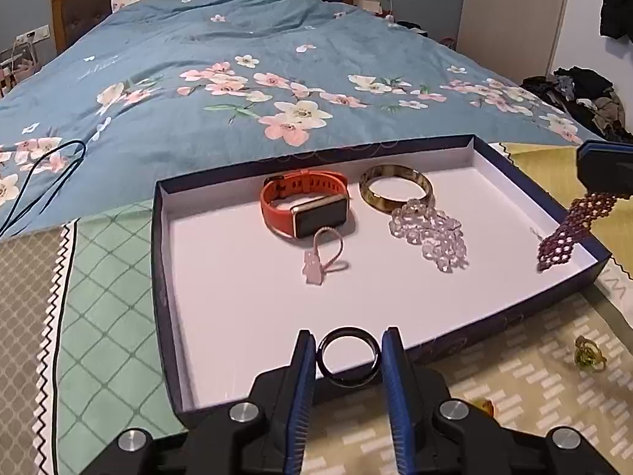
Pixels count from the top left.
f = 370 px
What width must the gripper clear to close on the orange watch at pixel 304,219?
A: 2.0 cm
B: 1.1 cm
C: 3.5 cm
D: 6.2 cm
D

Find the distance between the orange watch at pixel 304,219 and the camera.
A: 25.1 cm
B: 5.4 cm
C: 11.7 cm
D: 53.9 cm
A

